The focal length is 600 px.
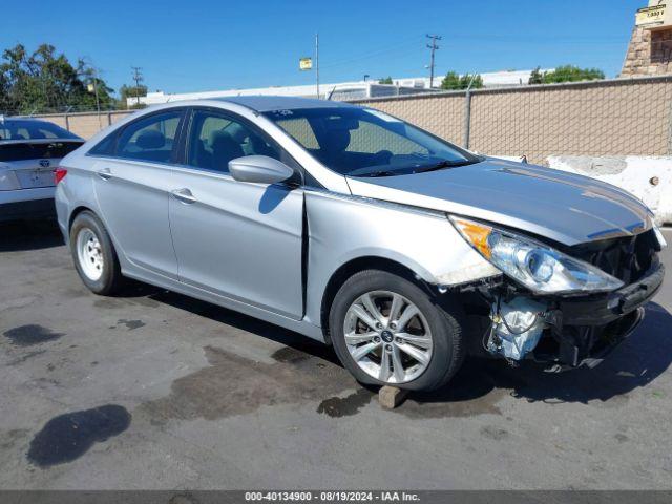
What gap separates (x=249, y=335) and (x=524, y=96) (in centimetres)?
883

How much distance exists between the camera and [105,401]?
349 cm

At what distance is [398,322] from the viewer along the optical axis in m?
3.28

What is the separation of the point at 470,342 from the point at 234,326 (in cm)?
214

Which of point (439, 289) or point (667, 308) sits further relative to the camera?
point (667, 308)

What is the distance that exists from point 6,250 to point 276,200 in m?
5.49

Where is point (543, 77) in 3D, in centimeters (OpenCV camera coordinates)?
(1967, -1658, 5662)

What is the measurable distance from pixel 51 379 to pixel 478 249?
2.78 metres

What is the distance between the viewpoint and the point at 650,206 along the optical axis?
27.5 feet

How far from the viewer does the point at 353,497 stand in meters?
2.62

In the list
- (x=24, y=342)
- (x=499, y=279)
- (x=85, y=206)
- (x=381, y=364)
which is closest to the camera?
(x=499, y=279)

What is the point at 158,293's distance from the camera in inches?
221

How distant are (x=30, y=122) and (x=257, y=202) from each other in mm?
5859

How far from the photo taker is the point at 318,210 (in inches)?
139

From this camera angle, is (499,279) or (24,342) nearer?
(499,279)

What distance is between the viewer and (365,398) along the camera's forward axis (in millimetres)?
3512

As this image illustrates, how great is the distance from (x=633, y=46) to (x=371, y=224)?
20240 mm

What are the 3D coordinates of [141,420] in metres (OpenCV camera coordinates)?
(-1.07, 0.93, 3.28)

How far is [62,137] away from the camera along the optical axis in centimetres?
812

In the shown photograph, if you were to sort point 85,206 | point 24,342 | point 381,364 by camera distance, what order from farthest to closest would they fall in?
1. point 85,206
2. point 24,342
3. point 381,364

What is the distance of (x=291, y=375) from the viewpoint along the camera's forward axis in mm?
3809

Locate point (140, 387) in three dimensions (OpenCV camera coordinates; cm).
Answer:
(-120, 84, 367)

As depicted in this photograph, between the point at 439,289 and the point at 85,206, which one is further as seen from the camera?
the point at 85,206
